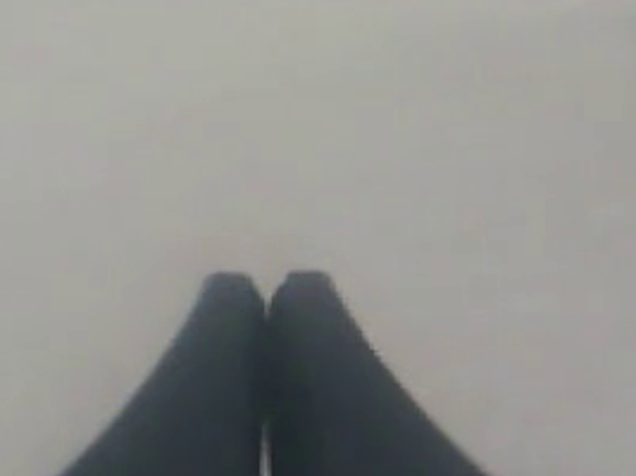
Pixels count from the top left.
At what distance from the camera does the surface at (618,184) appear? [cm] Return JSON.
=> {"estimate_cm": 41.9}
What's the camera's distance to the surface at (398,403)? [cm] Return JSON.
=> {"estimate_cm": 9.0}
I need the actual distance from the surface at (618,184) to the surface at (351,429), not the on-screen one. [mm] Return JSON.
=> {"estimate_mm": 348}
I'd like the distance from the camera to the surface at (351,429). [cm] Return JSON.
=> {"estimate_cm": 8.8}
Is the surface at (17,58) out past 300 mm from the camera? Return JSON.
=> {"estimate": true}
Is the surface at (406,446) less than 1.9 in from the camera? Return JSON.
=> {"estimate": false}
